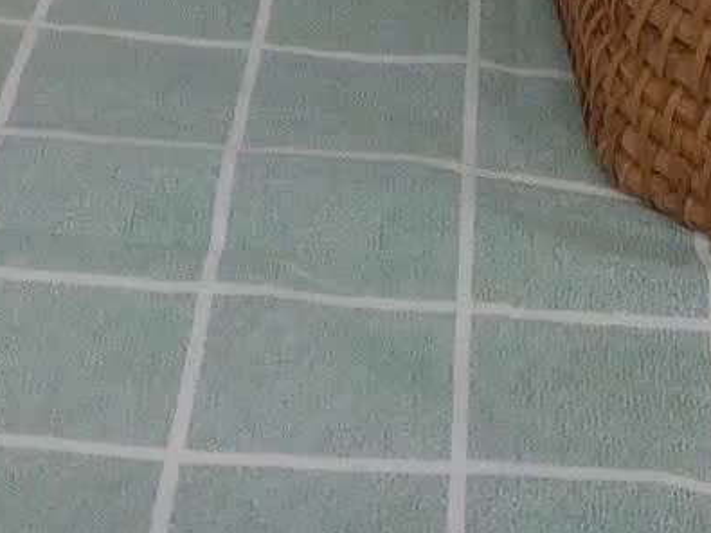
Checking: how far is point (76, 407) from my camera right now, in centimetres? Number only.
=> 28.3
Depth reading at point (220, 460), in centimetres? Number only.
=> 27.4
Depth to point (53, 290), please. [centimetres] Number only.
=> 30.6
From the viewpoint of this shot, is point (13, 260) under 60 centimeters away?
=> yep
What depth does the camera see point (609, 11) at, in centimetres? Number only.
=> 32.5
